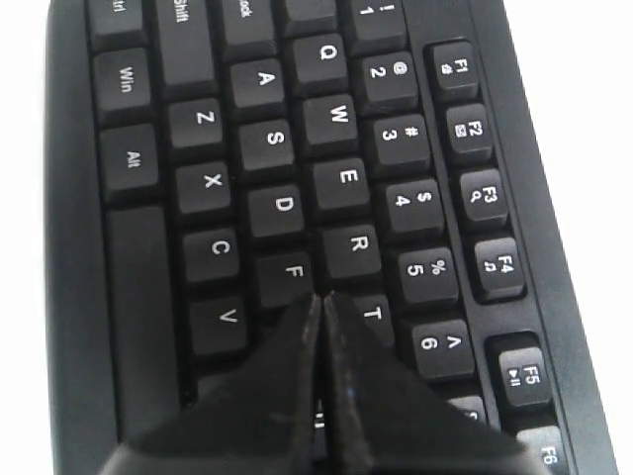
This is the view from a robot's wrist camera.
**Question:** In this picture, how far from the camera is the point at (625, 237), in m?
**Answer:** 0.153

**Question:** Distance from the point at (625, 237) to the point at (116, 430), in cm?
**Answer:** 15.8

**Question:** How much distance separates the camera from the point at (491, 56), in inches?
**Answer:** 5.7

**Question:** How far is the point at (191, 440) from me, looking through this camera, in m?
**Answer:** 0.055

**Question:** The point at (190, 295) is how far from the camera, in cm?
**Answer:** 13.2

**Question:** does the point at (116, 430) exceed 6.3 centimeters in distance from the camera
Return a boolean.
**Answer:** true

